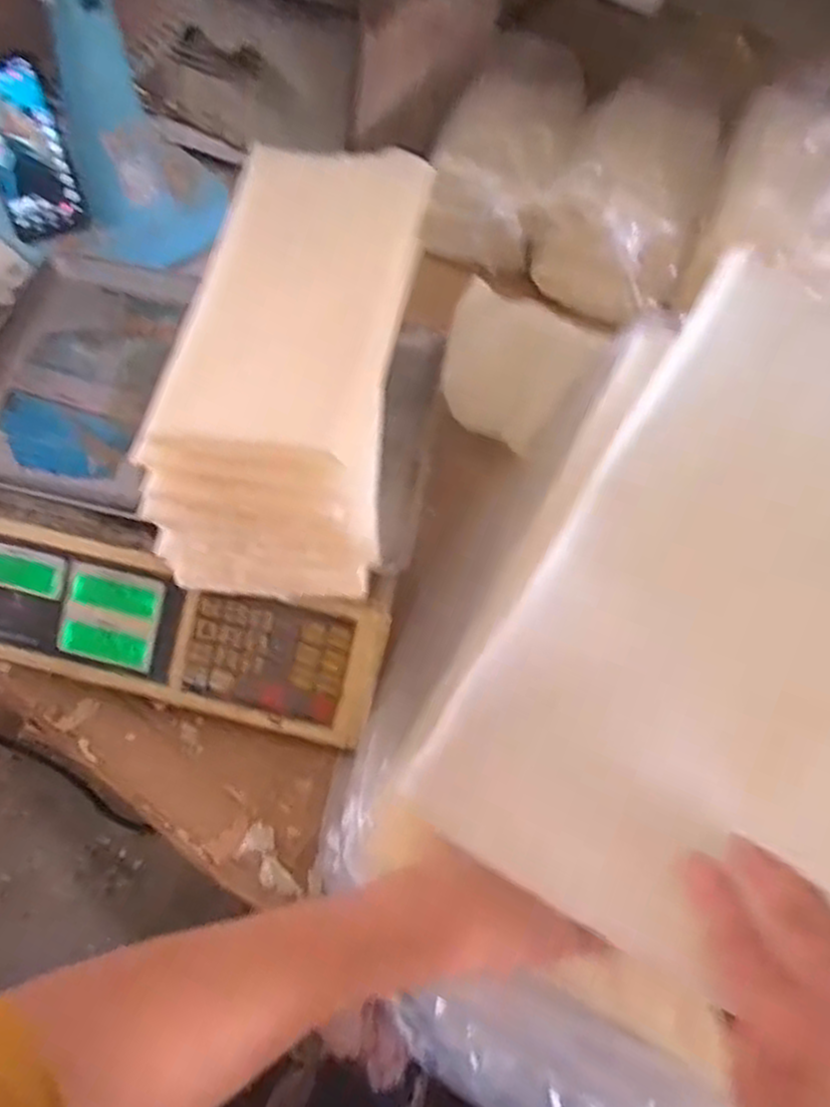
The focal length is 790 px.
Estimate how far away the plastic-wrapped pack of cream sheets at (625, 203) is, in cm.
80.8
